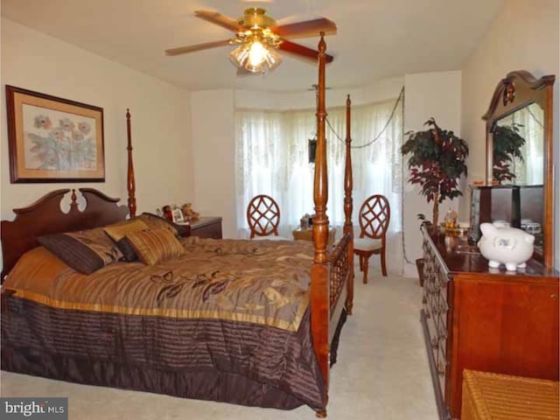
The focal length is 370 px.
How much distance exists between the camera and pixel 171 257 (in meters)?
3.01

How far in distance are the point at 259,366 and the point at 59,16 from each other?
288cm

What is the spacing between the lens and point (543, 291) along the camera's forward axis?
170 centimetres

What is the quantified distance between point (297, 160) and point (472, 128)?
2452 mm

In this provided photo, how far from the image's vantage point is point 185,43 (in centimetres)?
346

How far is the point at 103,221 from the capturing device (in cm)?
352

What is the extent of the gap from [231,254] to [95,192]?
1.41 metres

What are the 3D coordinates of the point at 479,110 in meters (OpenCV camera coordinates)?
(1.91, -0.95, 3.56)

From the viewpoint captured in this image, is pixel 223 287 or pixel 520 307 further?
pixel 223 287

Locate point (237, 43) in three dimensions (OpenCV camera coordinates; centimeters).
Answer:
(-27, -108, 242)

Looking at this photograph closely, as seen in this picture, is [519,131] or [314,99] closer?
[519,131]

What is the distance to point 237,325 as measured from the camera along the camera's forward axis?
6.89 ft

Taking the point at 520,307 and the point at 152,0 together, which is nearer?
the point at 520,307

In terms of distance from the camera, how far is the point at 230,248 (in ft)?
11.0

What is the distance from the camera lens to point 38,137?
302cm

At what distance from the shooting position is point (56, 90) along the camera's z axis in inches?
126

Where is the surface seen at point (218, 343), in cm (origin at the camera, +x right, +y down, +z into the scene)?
(-35, 76, 213)

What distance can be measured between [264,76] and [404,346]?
3.43 meters

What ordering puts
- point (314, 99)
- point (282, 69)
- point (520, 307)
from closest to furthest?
point (520, 307) < point (282, 69) < point (314, 99)

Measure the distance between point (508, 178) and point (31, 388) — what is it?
3.41 m

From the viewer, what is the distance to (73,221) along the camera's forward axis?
317cm

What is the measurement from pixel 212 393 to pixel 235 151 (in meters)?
3.73

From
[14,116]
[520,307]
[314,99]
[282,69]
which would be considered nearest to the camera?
[520,307]
